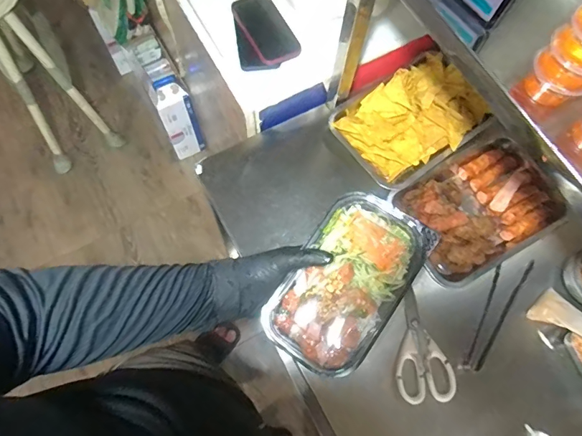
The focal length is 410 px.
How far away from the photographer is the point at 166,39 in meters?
1.382

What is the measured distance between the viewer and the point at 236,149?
834 mm

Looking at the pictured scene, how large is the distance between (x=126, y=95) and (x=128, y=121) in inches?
4.55

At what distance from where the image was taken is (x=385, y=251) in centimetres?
48.9

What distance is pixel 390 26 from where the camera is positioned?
0.852m

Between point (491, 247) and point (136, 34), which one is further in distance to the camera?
point (136, 34)

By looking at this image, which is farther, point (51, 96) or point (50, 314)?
point (51, 96)

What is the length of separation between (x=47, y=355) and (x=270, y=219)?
0.451m

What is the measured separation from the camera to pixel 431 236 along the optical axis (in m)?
0.508

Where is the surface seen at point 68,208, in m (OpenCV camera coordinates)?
(-0.856, -0.037, 1.576)

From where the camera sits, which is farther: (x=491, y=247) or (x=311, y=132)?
(x=311, y=132)

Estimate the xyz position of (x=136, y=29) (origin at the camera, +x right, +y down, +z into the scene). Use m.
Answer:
(-0.513, -0.628, 1.363)

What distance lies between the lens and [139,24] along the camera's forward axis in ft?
4.420

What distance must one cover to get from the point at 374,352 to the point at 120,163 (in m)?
1.367

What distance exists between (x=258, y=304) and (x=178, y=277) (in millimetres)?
103

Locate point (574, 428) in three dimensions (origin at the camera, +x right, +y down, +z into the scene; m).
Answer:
(0.503, 0.374, 0.731)

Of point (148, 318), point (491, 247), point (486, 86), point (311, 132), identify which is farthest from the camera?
point (311, 132)

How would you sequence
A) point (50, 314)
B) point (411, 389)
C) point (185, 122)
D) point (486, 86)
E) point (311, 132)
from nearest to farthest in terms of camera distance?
point (50, 314) < point (486, 86) < point (411, 389) < point (311, 132) < point (185, 122)

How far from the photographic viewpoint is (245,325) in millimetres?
1496

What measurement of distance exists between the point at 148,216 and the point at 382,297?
1.326 metres

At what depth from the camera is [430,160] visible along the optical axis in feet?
2.566

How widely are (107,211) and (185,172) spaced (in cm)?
33.8

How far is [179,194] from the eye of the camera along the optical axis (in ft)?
5.424
